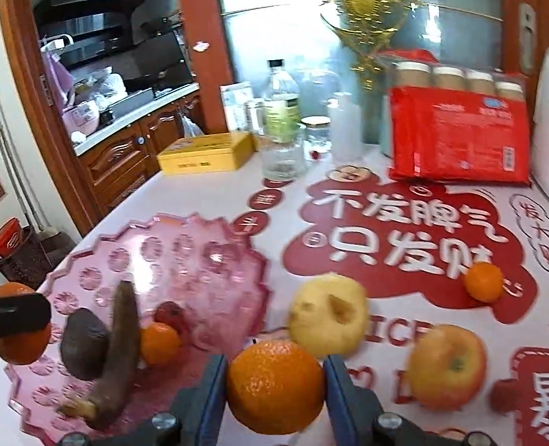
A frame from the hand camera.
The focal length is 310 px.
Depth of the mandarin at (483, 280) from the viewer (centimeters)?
roughly 25.5 cm
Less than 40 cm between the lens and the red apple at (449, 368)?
yes
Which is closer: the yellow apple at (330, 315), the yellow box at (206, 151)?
the yellow apple
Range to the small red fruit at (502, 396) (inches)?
roughly 6.4 in
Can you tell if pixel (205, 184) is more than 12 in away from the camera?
yes
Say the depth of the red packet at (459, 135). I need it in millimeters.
roughly 422 mm
